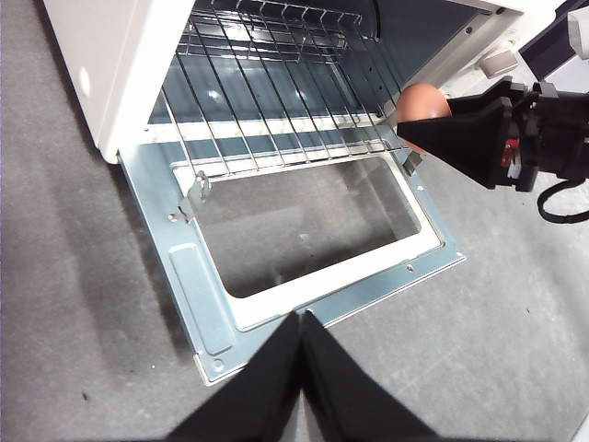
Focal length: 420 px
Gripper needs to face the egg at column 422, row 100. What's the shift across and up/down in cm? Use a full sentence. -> Along its own axes, the gripper should go toward the egg at column 422, row 100 by 9.6 centimetres right and 4.4 centimetres up.
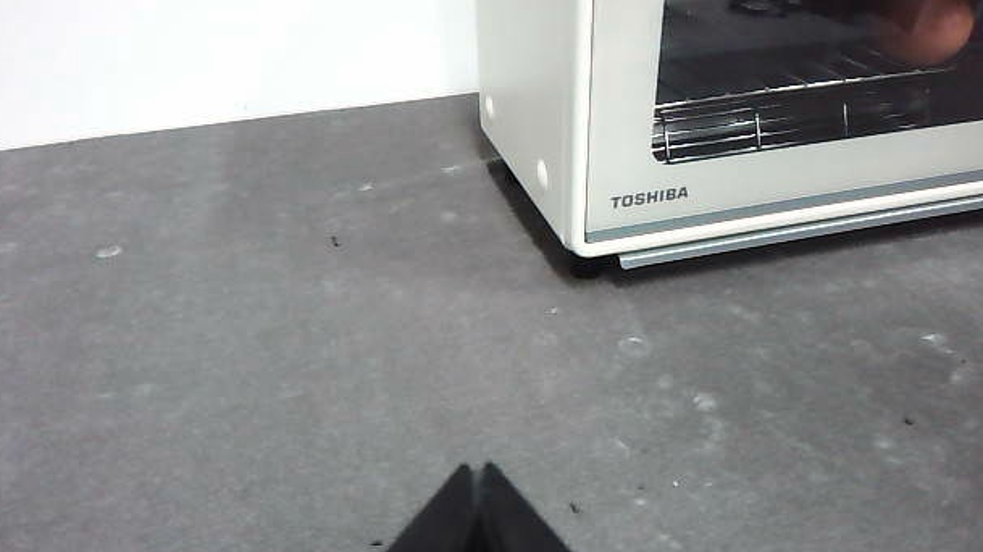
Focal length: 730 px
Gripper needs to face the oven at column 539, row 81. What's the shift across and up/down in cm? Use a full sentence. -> Along its own axes, the gripper should go toward the oven at column 539, row 81 by 3.0 centimetres right and 4.8 centimetres up.
